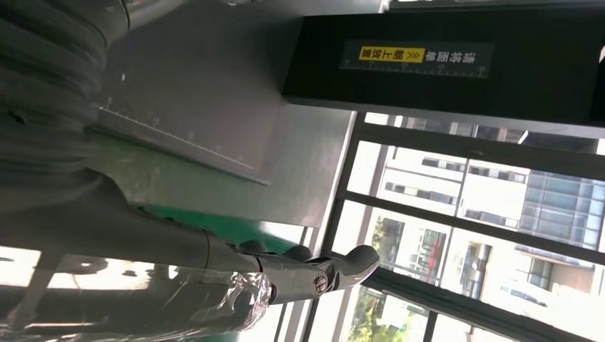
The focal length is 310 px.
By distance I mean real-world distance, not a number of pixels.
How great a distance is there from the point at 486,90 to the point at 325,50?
0.233 meters

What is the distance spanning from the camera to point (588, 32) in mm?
336

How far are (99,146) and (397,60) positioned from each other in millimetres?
376

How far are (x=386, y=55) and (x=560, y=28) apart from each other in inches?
7.69

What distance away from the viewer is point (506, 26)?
0.372 meters

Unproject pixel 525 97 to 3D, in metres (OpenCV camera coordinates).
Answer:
(0.257, -0.088, 0.350)

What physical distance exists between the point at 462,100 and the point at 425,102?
0.043 m

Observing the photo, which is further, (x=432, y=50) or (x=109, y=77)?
(x=432, y=50)

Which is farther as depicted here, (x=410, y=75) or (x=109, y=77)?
(x=410, y=75)

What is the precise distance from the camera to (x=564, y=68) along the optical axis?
0.339 m

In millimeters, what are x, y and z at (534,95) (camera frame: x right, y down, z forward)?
(264, -91, 347)

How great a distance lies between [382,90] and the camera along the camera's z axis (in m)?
0.426

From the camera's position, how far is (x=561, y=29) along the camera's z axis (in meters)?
0.347

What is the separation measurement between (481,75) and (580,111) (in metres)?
0.106

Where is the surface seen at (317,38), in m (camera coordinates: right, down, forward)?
(0.024, -0.217, 0.487)

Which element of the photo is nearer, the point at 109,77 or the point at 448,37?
the point at 109,77

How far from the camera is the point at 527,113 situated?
0.347 metres

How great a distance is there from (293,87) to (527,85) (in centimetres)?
30.9

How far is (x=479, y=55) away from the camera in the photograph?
1.245 ft

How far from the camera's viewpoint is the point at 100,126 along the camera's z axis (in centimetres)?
26.8

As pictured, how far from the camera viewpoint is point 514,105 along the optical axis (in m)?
0.354
